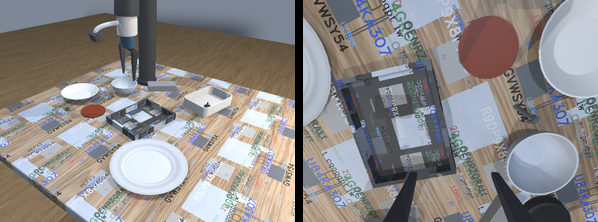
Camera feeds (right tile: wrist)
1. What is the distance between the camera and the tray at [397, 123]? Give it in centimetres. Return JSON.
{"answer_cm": 29.4}
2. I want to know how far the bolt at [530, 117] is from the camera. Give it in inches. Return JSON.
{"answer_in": 11.3}
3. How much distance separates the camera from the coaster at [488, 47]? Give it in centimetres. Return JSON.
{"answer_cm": 26.1}
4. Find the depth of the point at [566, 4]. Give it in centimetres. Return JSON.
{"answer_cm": 22.9}
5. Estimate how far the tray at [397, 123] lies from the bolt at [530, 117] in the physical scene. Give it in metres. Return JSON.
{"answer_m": 0.223}
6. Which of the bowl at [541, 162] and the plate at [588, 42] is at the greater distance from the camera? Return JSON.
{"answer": "bowl"}
